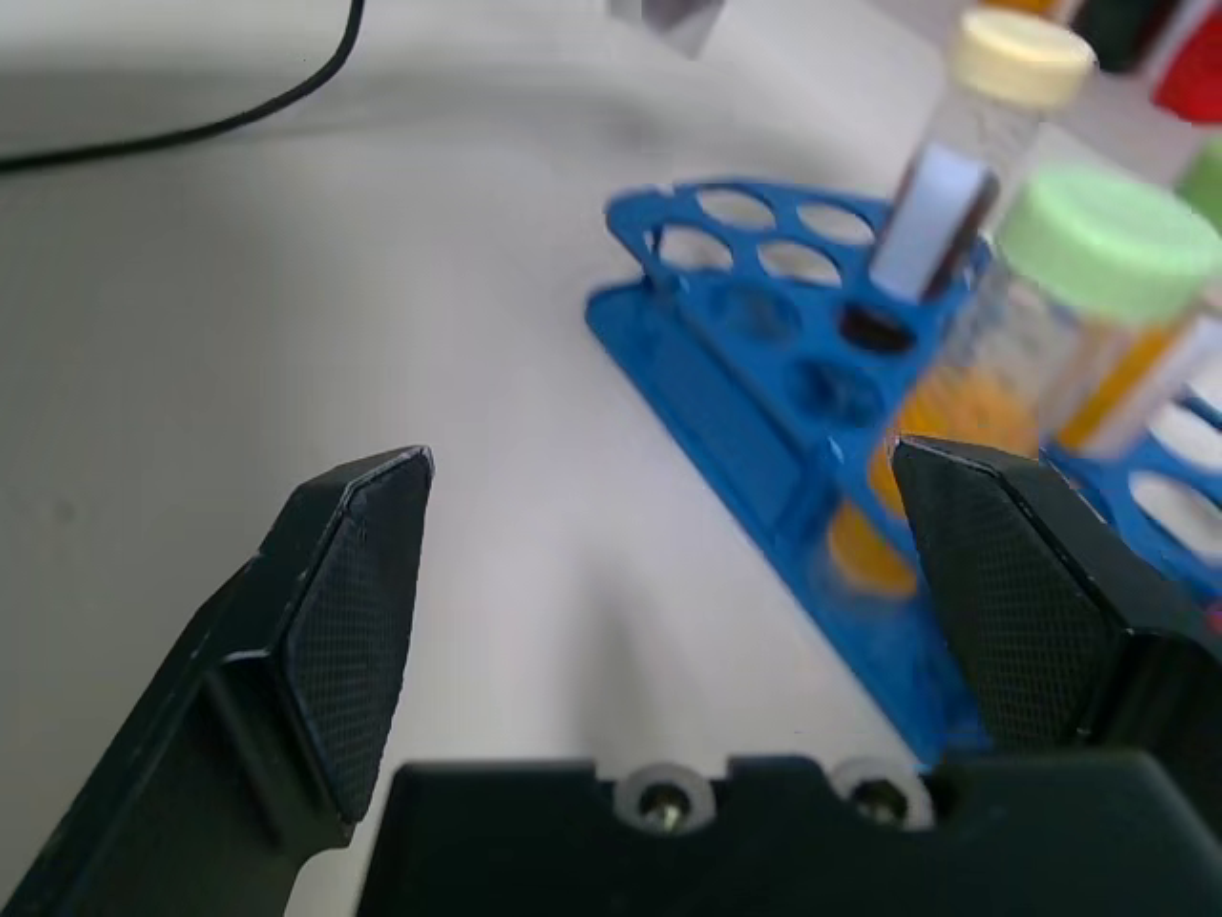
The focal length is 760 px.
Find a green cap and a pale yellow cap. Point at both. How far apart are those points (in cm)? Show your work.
Green cap: at (1114, 247), depth: about 11.8 cm
Pale yellow cap: at (1024, 62), depth: about 17.9 cm
Difference across the image: about 6.5 cm
Depth difference = 17.9 - 11.8 = 6.1 cm
Total distance = sqrt(difference across the image^2 + depth difference^2) = sqrt(6.5^2 + 6.1^2) = 8.9 cm
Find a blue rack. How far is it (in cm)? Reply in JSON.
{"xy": [749, 358], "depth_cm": 20.0}
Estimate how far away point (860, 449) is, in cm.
18.3
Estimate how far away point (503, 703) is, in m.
0.176
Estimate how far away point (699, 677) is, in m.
0.190
